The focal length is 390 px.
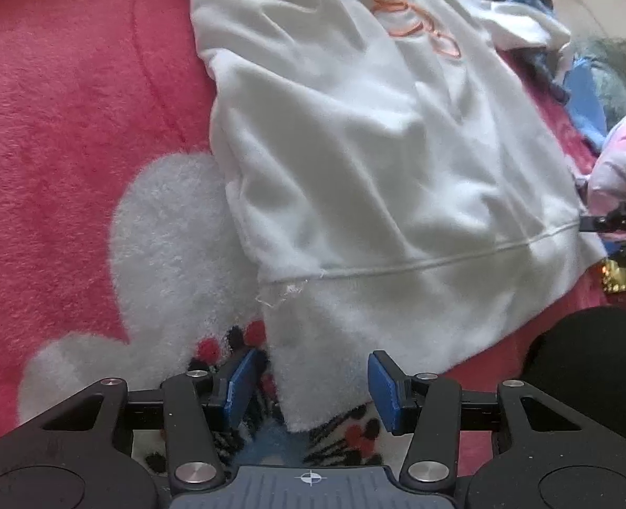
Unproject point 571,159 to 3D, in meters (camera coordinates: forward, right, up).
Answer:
(0.567, 0.450, 0.170)

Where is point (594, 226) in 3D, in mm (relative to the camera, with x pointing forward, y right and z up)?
(331, 290, 32)

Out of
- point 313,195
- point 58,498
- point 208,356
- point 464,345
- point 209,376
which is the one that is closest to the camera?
point 58,498

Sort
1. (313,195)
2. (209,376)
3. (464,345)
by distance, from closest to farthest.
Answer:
1. (209,376)
2. (313,195)
3. (464,345)

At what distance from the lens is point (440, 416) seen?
8.0 centimetres

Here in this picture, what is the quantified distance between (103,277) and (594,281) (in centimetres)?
51.6

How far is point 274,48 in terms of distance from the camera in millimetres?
184

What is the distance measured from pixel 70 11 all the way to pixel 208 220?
5.47 inches

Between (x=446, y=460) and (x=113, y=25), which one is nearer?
(x=446, y=460)

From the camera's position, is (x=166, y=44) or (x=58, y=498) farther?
(x=166, y=44)

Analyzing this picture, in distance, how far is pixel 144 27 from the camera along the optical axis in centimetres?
16.6

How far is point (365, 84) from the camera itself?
222 mm

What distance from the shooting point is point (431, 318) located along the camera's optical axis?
7.13 inches

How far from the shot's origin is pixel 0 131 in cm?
11.3

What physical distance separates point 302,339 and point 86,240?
8.6 centimetres

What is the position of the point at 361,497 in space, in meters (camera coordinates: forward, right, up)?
(0.056, 0.008, -0.040)

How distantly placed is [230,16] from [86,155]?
0.350 feet

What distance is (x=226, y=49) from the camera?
17.1 cm

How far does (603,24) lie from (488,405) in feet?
5.210

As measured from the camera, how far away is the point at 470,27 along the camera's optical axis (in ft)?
1.273

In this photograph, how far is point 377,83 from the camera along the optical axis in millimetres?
229

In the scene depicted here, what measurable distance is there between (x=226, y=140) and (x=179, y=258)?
0.053 m

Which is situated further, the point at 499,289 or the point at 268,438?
the point at 499,289
